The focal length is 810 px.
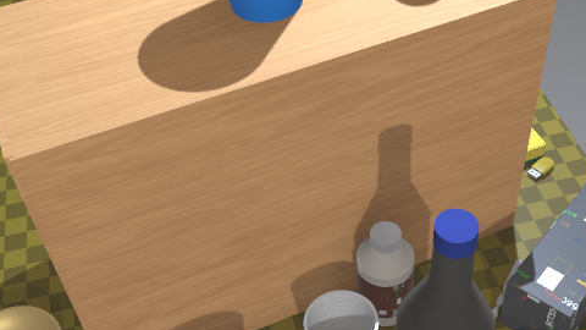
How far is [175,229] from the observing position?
2.274 feet

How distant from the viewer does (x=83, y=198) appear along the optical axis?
0.63m

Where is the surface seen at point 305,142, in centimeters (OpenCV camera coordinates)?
(1.1, -1.9, 68.6)

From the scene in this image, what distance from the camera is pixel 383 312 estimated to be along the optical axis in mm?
815

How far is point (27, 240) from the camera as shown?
952 millimetres

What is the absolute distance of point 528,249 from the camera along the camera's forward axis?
0.89 metres

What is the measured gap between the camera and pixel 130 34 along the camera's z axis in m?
0.68

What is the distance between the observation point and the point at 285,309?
840 mm

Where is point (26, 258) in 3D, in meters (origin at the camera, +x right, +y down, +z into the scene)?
(-0.300, 0.105, 0.933)

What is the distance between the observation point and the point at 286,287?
81.5cm

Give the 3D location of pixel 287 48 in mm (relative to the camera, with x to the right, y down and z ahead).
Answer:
(-4, -93, 649)

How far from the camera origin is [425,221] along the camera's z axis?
0.84 metres
